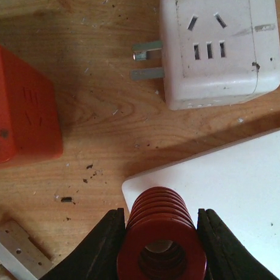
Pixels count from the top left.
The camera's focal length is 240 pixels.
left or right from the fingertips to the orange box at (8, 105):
left
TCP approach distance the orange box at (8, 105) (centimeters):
3.4
